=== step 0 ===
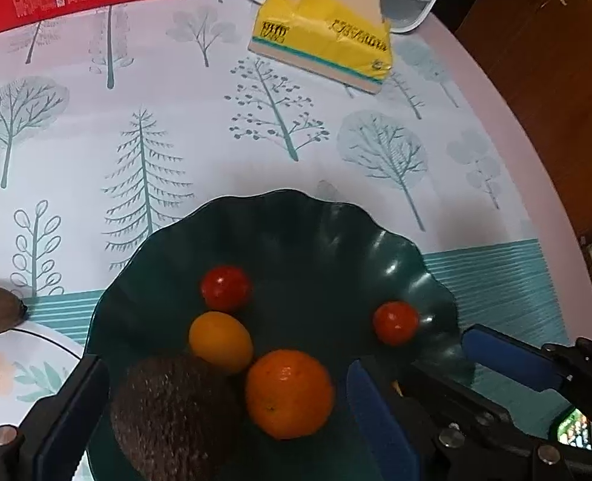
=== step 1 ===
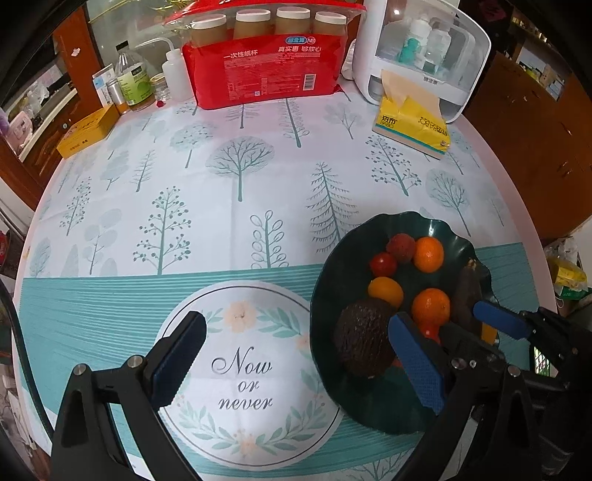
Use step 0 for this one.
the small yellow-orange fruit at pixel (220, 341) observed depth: 18 cm
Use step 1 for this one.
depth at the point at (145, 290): 21 cm
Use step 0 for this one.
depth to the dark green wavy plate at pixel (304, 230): 24 cm
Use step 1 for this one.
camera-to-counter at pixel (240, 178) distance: 28 cm
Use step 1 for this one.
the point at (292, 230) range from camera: 25 cm
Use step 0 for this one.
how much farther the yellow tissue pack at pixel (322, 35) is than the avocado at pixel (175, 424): 17 cm
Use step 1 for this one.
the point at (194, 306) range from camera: 21 cm
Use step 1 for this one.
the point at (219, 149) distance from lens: 30 cm
